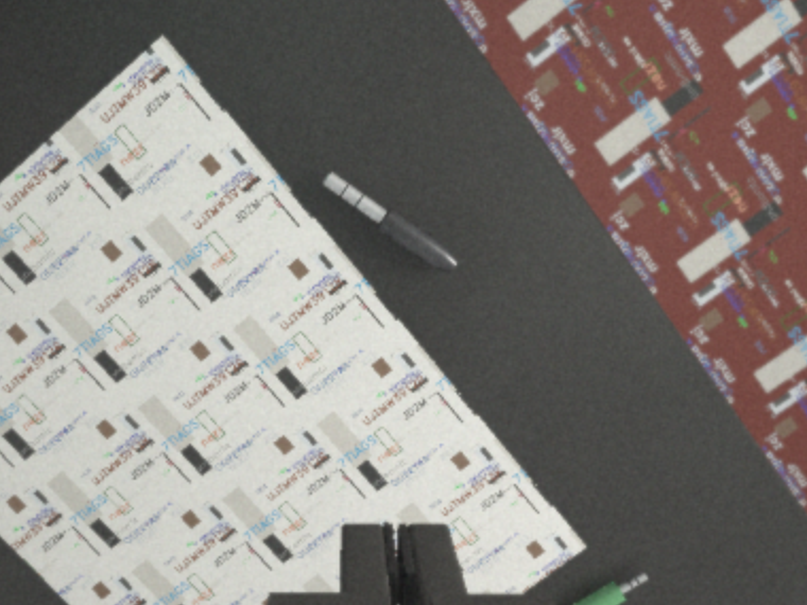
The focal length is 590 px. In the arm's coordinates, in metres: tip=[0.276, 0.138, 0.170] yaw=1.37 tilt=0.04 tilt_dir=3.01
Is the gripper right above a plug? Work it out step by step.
Plug: at (396, 226)
Where the gripper would land: (370, 368)
Gap right in the picture ≈ 0.010 m
Gap up in the picture ≈ 0.063 m
Picture right, in the arm's axes = (cos(yaw), sin(yaw)) = (cos(1.37), sin(1.37)) = (0.199, 0.980)
Picture up, in the arm's axes = (-sin(yaw), cos(yaw)) = (-0.980, 0.199)
Move = gap right × picture right + gap up × picture up = 0.010 × (0.199, 0.980) + 0.063 × (-0.980, 0.199) = (-0.060, 0.022) m
New position = tip + move = (0.276, 0.138) + (-0.060, 0.022) = (0.216, 0.160) m
Length of the move = √((-0.060)² + 0.022²) = 0.064 m
Lined up (within 0.02 m)? 0.064 ≥ 0.02, so no
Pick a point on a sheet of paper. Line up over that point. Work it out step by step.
Sheet of paper: at (179, 381)
Where the gripper would land: (370, 368)
Gap right in the picture ≈ -0.086 m
Gap up in the picture ≈ -0.006 m
Picture right, in the arm's axes = (cos(yaw), sin(yaw)) = (cos(1.37), sin(1.37)) = (0.199, 0.980)
Picture up, in the arm's axes = (-sin(yaw), cos(yaw)) = (-0.980, 0.199)
Move = gap right × picture right + gap up × picture up = -0.086 × (0.199, 0.980) + (-0.006) × (-0.980, 0.199) = (-0.011, -0.085) m
New position = tip + move = (0.276, 0.138) + (-0.011, -0.085) = (0.265, 0.053) m
Length of the move = √((-0.011)² + (-0.085)²) = 0.086 m
Lined up before moving (within 0.02 m)? 0.086 ≥ 0.02, so no
